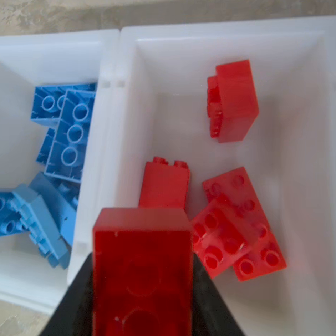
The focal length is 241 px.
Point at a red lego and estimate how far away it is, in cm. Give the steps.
Pixel: (143, 278)
Edges: (92, 278), (192, 279)
Size in pixels = √((192 - 92)² + (279 - 278)²) = 100 px
Physical size ≈ 3.0 cm
Depth = focal length · physical size / size in pixels = 241 · 3.0 / 100 = 7.2 cm
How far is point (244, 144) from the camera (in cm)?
19.1
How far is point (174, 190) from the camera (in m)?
0.165
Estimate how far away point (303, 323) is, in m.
0.123
